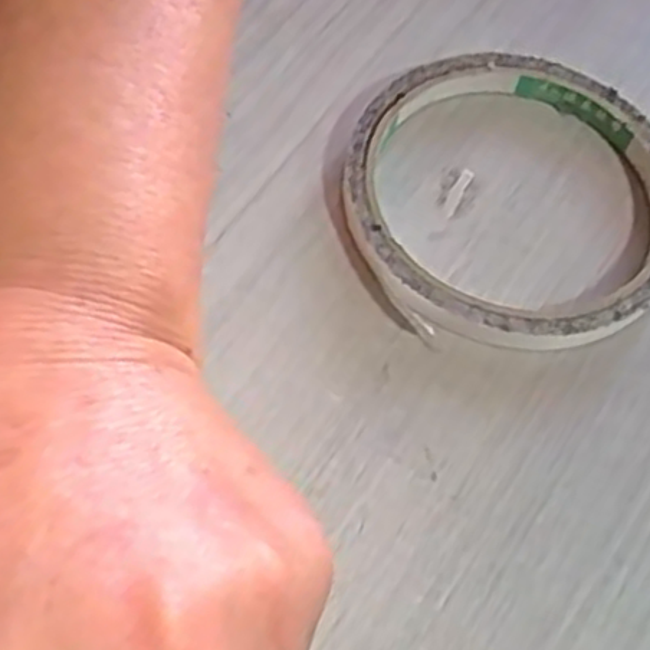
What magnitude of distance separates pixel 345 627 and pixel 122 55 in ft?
0.423

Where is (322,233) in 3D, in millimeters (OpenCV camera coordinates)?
(-1, -24, 239)

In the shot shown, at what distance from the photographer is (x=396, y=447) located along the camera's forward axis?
213 millimetres

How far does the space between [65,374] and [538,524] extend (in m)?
0.112

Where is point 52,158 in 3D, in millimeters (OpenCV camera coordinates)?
(-52, -32, 173)

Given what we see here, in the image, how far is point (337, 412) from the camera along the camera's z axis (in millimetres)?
218

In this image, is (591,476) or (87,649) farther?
(591,476)

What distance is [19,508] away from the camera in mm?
133

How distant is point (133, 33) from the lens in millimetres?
189

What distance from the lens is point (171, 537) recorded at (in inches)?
5.40

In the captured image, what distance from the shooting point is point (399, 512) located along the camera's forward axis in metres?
0.206

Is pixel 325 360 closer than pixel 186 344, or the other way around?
pixel 186 344

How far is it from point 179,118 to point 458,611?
12.1 cm

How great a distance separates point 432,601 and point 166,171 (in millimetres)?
107

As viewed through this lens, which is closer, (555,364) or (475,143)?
(555,364)

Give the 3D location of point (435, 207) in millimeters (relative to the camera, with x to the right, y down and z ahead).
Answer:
(29, -31, 245)

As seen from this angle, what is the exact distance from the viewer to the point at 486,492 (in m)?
0.208

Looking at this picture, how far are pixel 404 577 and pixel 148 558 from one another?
8.3 cm

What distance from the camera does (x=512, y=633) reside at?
0.641ft

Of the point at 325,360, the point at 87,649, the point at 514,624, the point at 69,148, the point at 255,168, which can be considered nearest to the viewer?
the point at 87,649

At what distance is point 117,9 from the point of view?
0.190 m

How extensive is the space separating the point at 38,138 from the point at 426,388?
106 mm

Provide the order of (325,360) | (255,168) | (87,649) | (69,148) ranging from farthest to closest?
(255,168), (325,360), (69,148), (87,649)
